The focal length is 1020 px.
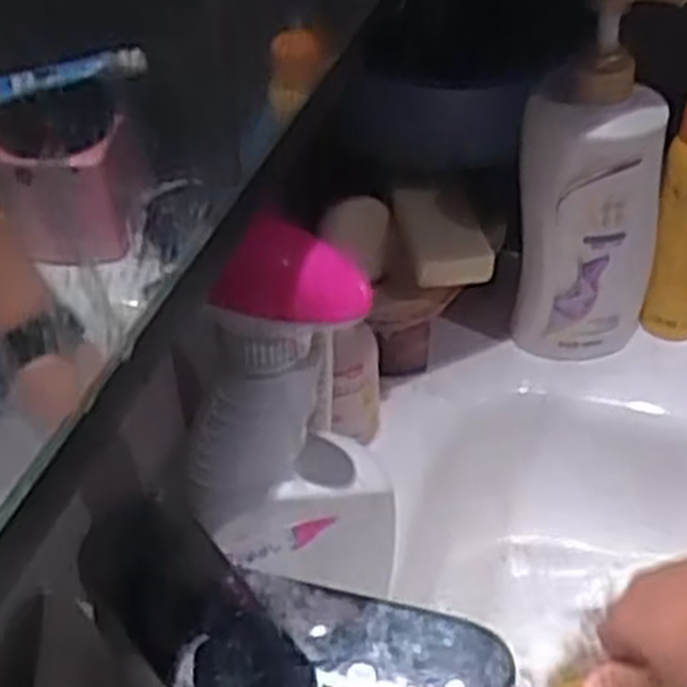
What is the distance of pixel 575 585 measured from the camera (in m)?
0.649

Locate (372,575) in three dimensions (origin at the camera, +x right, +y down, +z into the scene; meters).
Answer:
(0.016, 0.123, 0.550)

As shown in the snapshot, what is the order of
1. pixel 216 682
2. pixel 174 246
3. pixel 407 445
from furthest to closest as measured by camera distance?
pixel 174 246
pixel 407 445
pixel 216 682

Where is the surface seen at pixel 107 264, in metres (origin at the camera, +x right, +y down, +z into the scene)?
(-0.175, -0.059, 0.772)

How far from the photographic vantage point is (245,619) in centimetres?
36.2

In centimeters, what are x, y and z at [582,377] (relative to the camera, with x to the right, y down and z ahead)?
(15.9, 2.2, 67.2)

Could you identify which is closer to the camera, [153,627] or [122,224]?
[153,627]

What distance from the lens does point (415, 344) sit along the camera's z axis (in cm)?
65.0

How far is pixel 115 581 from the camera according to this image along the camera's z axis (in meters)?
0.363

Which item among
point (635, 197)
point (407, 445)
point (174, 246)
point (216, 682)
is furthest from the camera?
point (174, 246)

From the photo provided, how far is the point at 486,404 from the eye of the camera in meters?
0.670

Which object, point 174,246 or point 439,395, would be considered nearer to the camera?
point 439,395

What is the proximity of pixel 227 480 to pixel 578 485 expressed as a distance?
0.321m

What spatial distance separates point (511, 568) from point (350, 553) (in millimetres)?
172

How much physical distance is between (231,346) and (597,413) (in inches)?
13.73

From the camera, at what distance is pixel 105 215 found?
745 mm

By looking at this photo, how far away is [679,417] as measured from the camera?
0.644 metres

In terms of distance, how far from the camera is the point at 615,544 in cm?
67.1

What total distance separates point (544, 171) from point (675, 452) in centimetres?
20.3

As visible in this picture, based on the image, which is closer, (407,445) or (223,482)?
(223,482)

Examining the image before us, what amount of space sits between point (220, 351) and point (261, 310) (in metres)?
0.029

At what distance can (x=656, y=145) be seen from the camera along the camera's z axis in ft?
1.856

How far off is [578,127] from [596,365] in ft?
0.599
